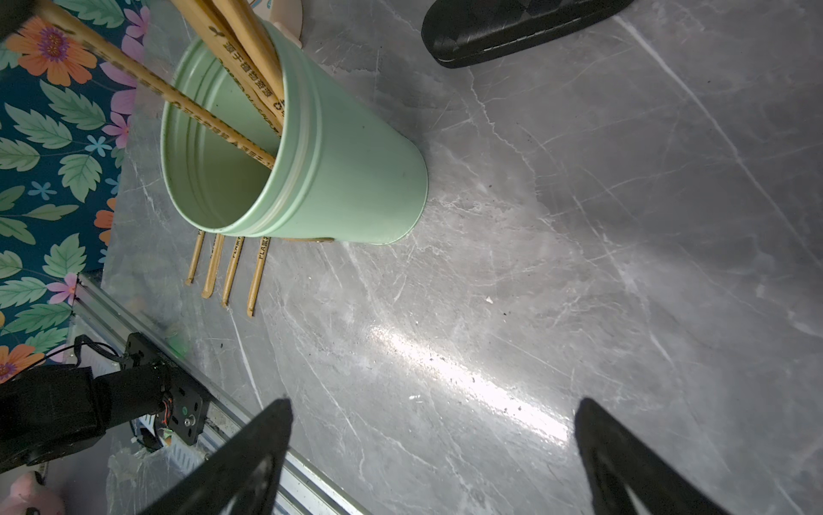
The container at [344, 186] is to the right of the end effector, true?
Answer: No
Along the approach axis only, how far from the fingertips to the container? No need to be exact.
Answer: 103 mm
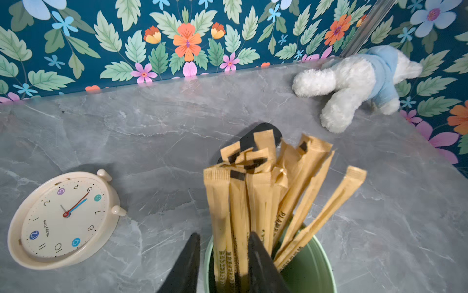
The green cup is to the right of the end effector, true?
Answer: Yes
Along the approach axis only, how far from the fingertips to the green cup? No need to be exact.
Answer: 21 mm
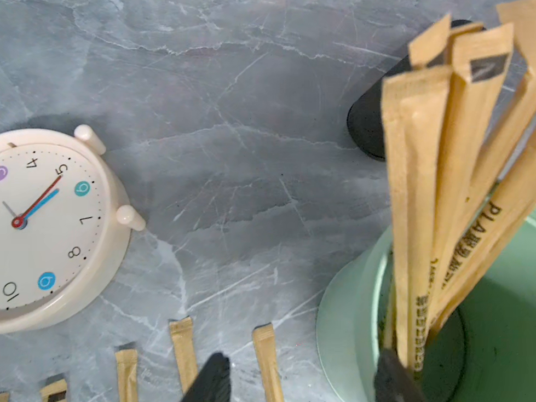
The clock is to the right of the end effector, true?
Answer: No
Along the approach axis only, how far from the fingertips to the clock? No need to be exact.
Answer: 134 mm
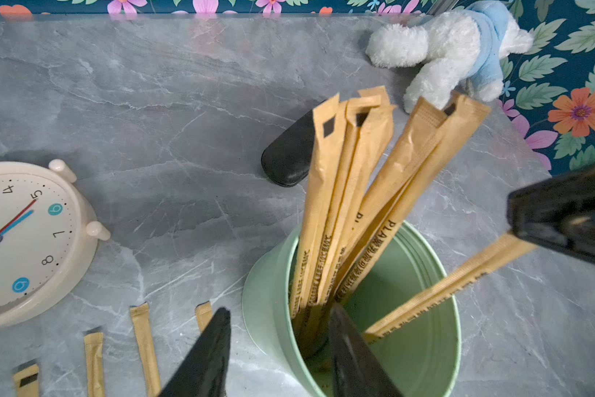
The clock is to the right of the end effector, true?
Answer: No
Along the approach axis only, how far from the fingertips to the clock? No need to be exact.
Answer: 102 mm
